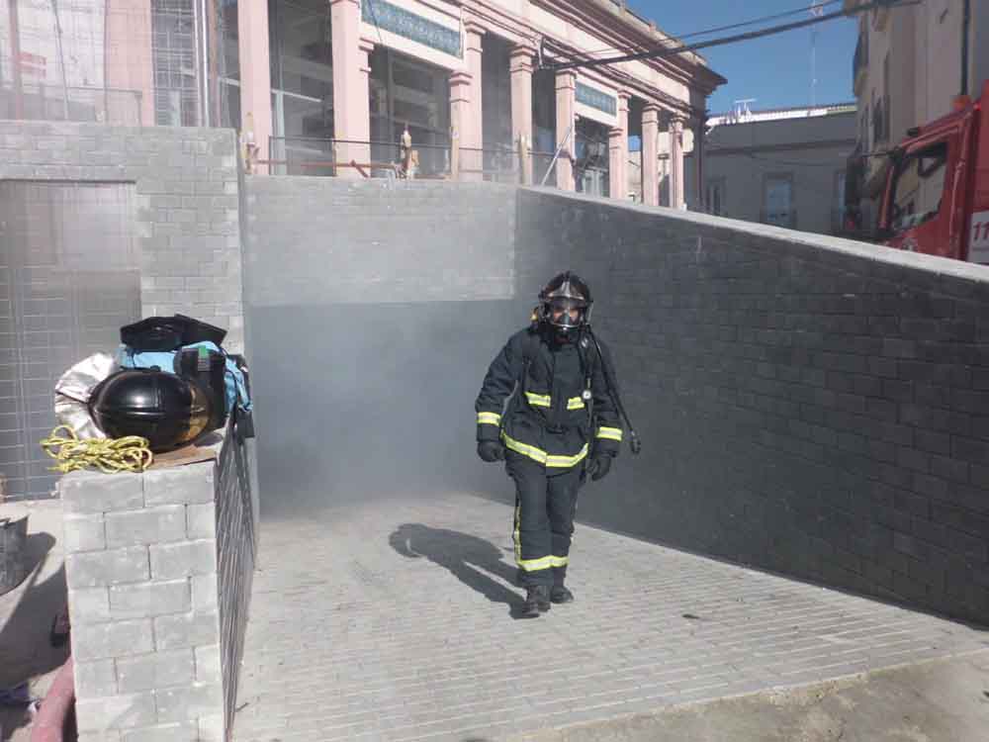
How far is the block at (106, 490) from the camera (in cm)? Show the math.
Edges: (60, 494), (142, 489)
True size ≈ 22.2 cm
Size in the image = √((142 − 60)² + (494 − 489)²) = 82 px
Focal length ≈ 740 px
Depth = focal length × true size ÷ size in the image = 740 × 22.2 ÷ 82 = 200.3 cm
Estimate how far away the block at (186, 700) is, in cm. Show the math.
Edges: (158, 702), (222, 702)
True size ≈ 17.9 cm
Size in the image = 222 − 158 = 64 px
Depth = focal length × true size ÷ size in the image = 740 × 17.9 ÷ 64 = 207.0 cm
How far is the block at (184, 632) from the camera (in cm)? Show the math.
Edges: (153, 633), (217, 627)
True size ≈ 18.3 cm
Size in the image = √((217 − 153)² + (633 − 627)²) = 64 px
Depth = focal length × true size ÷ size in the image = 740 × 18.3 ÷ 64 = 211.6 cm
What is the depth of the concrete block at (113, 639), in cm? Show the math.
Edges: (72, 645), (154, 634)
True size ≈ 23.0 cm
Size in the image = √((154 − 72)² + (645 − 634)²) = 83 px
Depth = focal length × true size ÷ size in the image = 740 × 23.0 ÷ 83 = 205.1 cm
